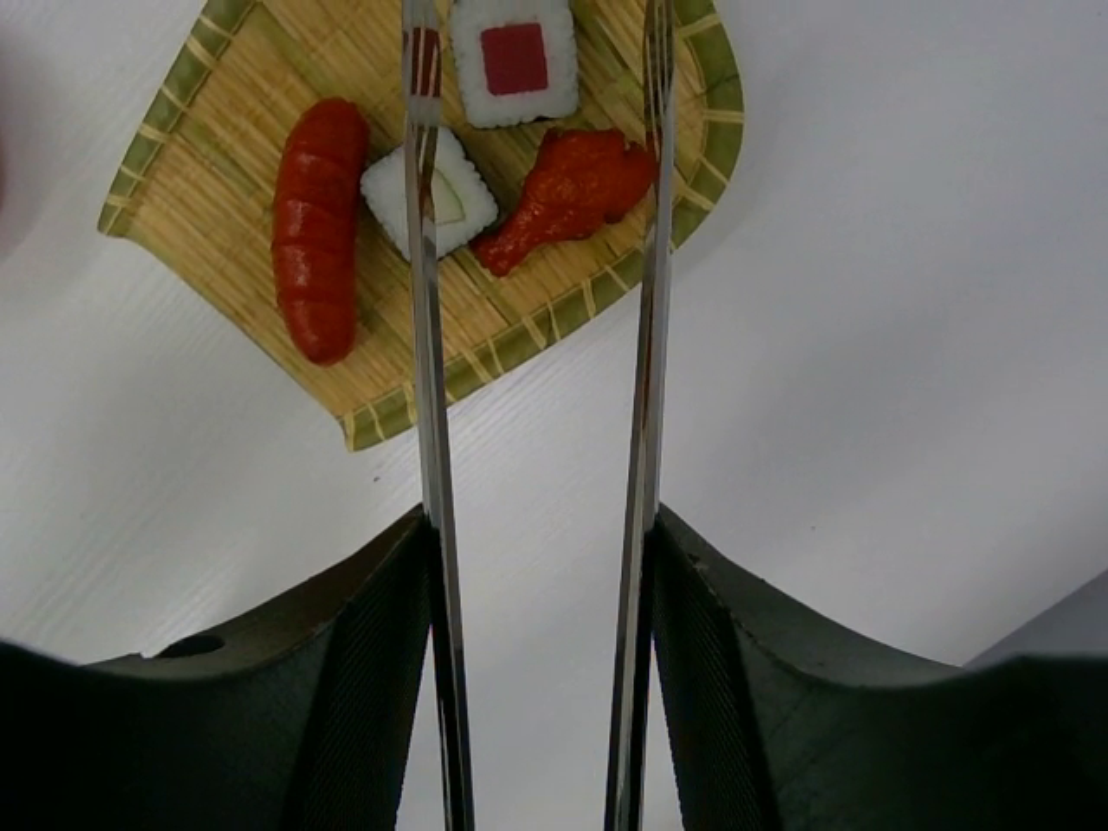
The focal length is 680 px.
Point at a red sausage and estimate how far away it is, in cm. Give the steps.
Location: (319, 225)
Endpoints: (307, 360), (326, 99)
Span in the image = sqrt((326 - 307)**2 + (360 - 99)**2) = 262 px
Physical span ~ 9.1 cm
Depth = focal length * physical span / span in the image = 680 * 9.1 / 262 = 23.6 cm
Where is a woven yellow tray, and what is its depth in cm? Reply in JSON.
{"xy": [208, 156], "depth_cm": 23.8}
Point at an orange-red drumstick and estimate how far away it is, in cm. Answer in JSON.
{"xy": [572, 191], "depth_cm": 24.3}
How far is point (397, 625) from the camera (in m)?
0.10
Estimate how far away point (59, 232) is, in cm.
26.6
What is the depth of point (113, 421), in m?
0.30
